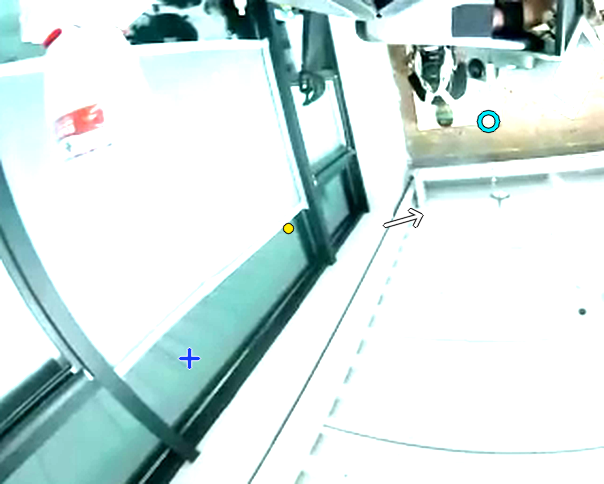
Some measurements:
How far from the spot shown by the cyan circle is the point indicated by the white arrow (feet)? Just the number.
4.8
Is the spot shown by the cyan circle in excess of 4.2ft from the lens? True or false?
True.
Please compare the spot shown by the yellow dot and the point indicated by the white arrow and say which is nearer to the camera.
spot shown by the yellow dot
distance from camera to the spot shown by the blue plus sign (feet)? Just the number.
5.0
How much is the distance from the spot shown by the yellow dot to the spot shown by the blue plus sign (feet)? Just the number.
3.7
